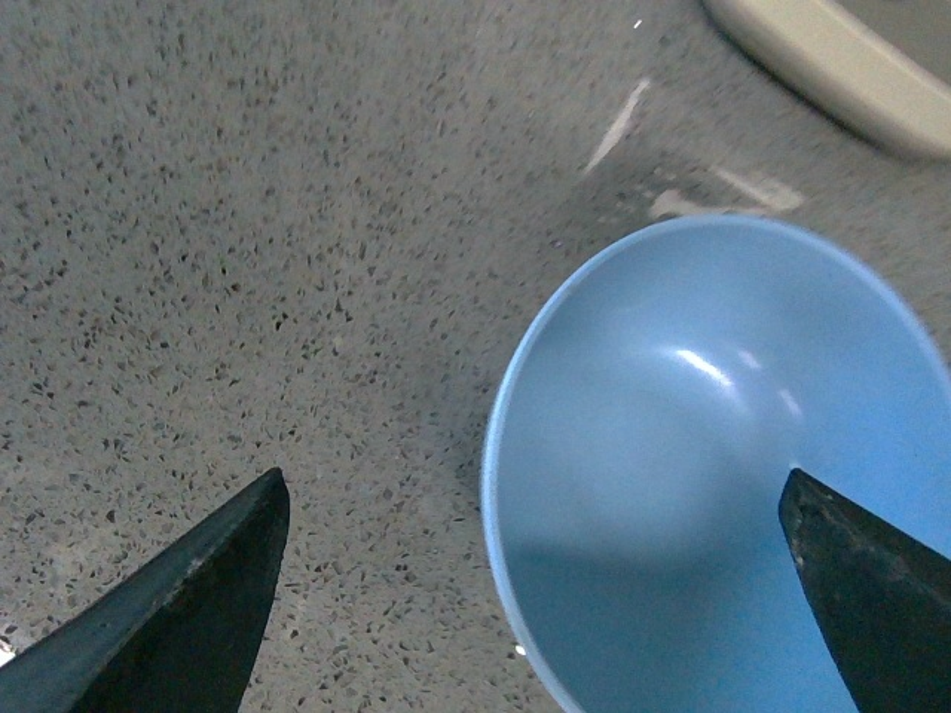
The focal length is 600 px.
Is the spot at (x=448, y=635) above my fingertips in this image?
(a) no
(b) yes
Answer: a
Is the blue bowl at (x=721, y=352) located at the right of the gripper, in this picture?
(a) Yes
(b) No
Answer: a
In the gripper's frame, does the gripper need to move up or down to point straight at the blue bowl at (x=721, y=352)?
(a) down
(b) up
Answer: a
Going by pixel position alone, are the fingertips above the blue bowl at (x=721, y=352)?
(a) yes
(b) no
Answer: b
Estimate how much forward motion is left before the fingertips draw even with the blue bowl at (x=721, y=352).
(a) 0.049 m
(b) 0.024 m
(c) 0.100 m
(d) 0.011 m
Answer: c
